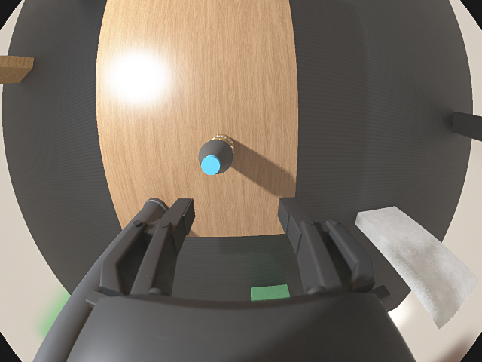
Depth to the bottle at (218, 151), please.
11.9 in

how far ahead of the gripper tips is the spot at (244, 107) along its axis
14.6 in

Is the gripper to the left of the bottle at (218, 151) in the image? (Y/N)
N

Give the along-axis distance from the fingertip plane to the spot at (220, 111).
14.7 in

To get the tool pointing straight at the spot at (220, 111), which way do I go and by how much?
Left by 1.6 in, up by 3.2 in

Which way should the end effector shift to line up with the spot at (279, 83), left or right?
Right

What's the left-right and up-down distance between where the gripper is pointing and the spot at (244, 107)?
Right by 0.9 in, up by 3.7 in

